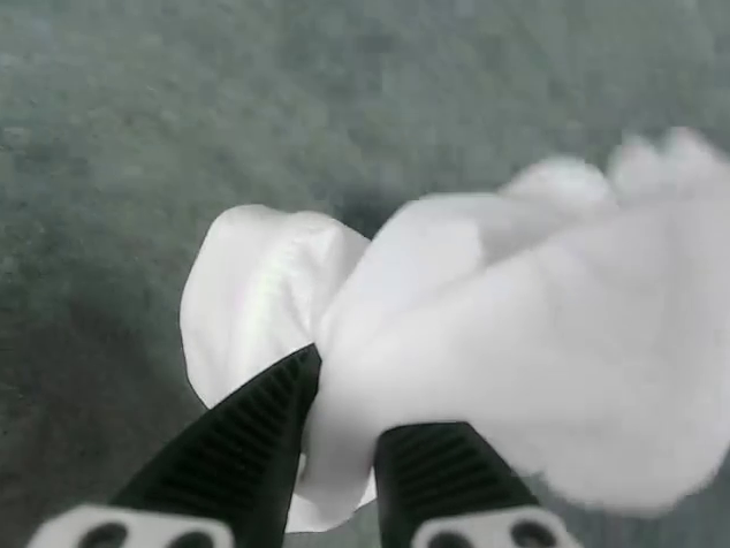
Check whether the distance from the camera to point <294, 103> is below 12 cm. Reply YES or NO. NO
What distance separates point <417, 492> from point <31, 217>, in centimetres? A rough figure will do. 20 cm
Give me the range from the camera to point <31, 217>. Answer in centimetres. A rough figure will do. 21 cm
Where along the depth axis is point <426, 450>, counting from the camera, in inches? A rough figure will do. 4 in
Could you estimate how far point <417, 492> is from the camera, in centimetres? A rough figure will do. 9 cm
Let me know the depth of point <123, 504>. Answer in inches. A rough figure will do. 3 in
